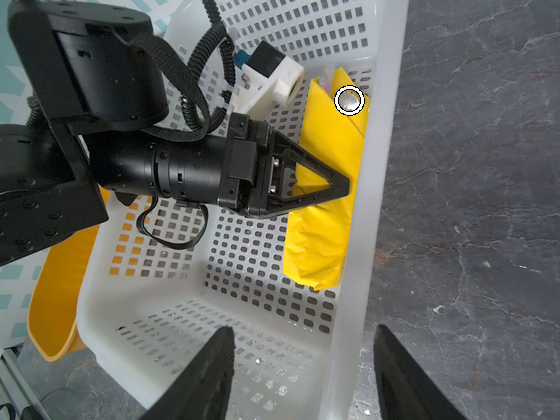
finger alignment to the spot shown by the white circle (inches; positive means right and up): [+1.9, +2.6]
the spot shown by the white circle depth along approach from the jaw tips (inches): 7.7
